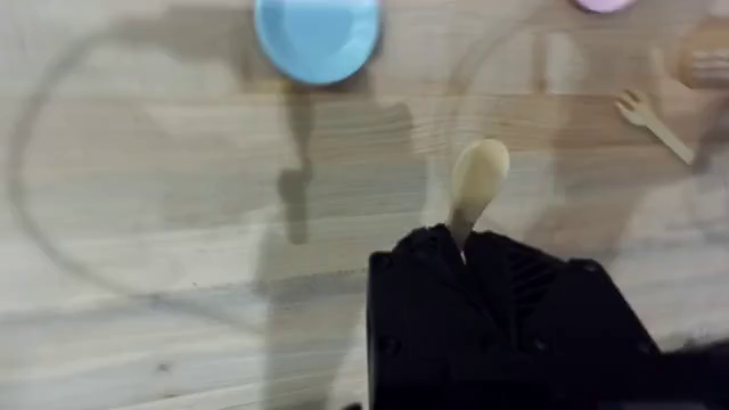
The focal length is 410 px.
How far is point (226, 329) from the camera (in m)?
0.324
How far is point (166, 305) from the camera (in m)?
0.307
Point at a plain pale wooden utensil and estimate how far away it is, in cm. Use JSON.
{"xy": [633, 106], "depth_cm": 36.2}
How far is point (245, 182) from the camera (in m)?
0.294
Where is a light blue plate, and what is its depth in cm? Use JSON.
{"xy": [317, 33], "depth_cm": 27.3}
